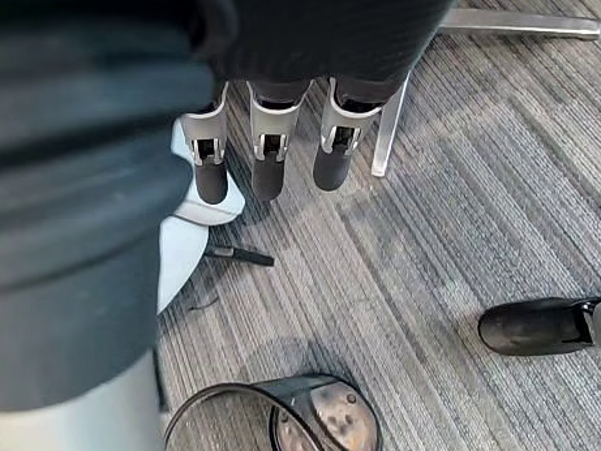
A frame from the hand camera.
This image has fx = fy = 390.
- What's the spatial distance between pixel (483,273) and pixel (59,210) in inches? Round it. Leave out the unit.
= 23
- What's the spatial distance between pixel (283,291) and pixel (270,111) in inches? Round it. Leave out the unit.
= 22
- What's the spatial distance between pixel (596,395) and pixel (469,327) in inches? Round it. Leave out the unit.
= 6
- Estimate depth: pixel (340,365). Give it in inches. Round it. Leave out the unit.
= 24
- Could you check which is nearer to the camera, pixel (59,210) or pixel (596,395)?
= pixel (59,210)
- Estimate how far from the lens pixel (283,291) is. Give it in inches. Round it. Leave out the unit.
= 26
